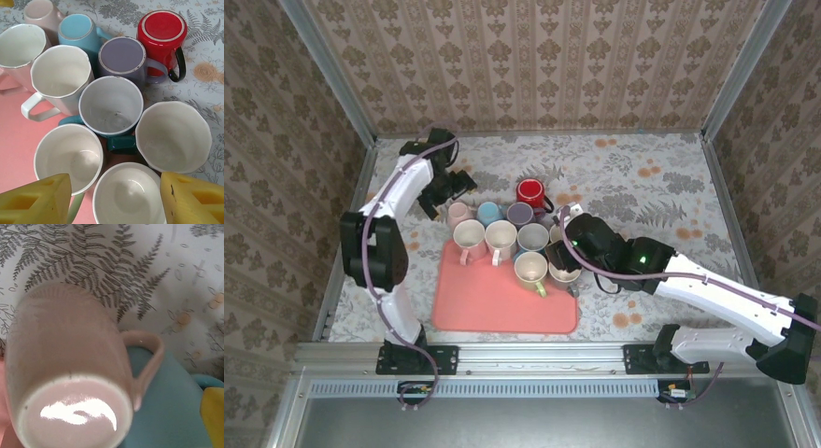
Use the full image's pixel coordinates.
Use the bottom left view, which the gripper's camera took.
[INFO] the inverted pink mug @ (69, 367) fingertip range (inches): 0.5
